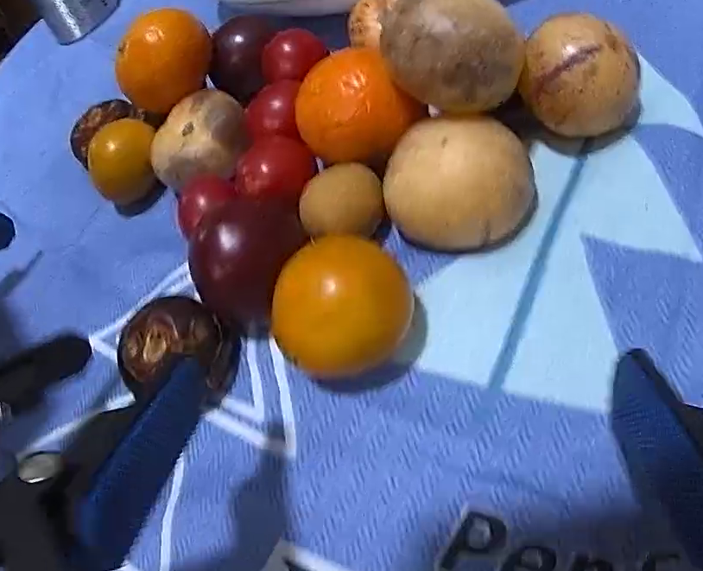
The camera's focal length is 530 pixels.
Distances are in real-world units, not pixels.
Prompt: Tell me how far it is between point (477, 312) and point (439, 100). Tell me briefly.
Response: The distance of point (477, 312) from point (439, 100) is about 62 mm.

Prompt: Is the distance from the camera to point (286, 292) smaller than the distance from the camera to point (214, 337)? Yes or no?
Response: Yes.

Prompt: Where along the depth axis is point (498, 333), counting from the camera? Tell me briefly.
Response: The camera sees point (498, 333) at a depth of 146 mm.

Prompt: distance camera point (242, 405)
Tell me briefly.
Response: The distance between the lens and point (242, 405) is 163 mm.

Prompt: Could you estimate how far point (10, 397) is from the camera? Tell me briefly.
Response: Point (10, 397) is at a depth of 137 mm.

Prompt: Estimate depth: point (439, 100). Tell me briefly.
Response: The distance from the camera to point (439, 100) is 145 mm.

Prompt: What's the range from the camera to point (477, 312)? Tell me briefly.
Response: The range from the camera to point (477, 312) is 151 mm.

